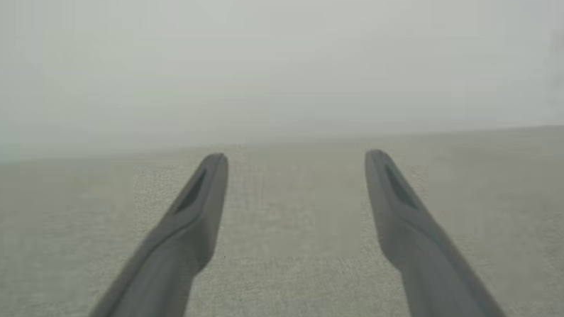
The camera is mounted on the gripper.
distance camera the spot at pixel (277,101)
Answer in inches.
24.2 inches
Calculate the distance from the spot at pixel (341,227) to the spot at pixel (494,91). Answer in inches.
22.7 inches
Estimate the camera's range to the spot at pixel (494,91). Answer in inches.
26.8 inches
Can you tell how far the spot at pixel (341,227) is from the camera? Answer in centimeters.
30.7 centimeters
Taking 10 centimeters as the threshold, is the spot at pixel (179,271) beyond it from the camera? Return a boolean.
False
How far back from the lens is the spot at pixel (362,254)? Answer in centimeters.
28.0 centimeters
